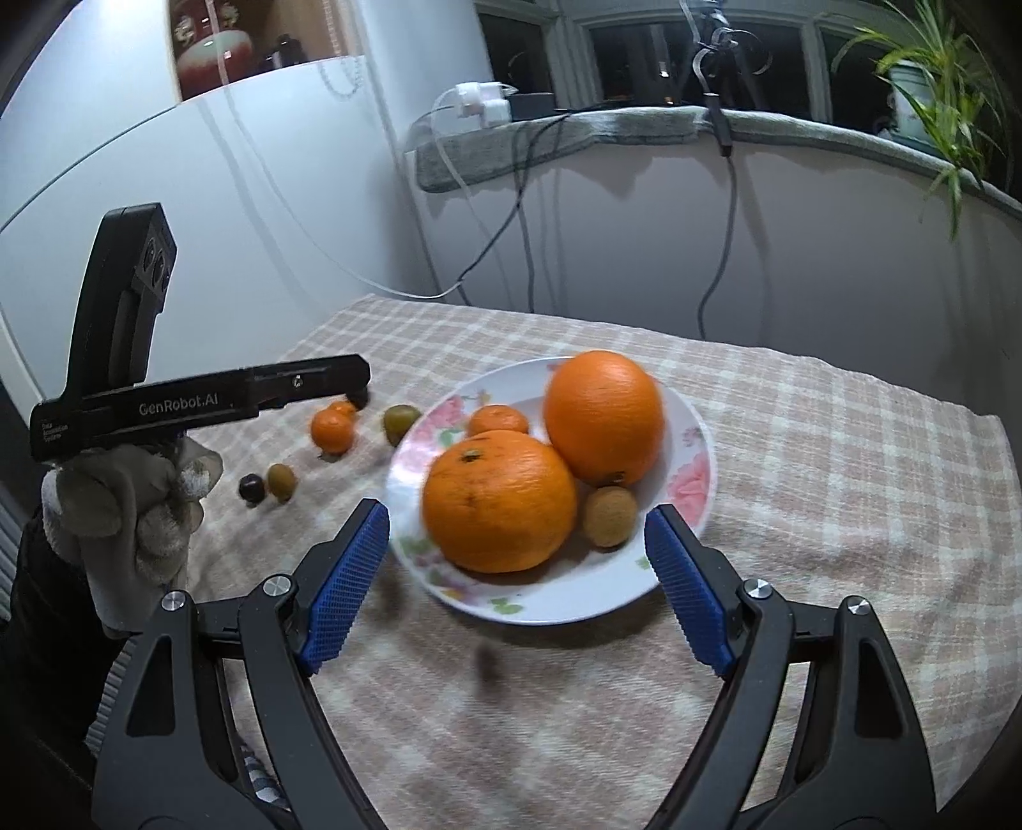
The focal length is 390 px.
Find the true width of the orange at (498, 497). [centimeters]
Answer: 6.9 centimeters
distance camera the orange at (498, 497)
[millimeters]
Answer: 157 millimeters
